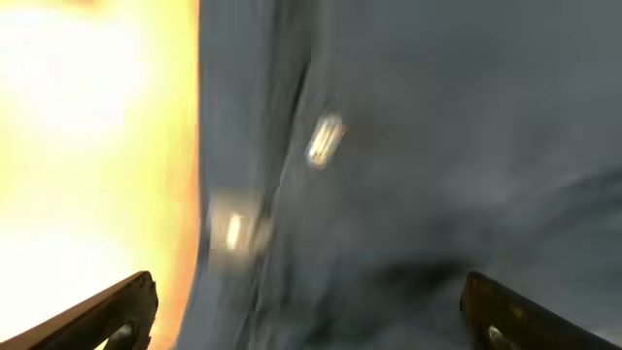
Compute the distance along the gripper's forward axis from the finger tips to the dark navy fabric shorts at (438, 146). Tell me briefly.
14.8 cm ahead.

So is the dark navy fabric shorts at (438, 146) left of the fingers, or right of them? Tell me briefly.
The dark navy fabric shorts at (438, 146)? right.

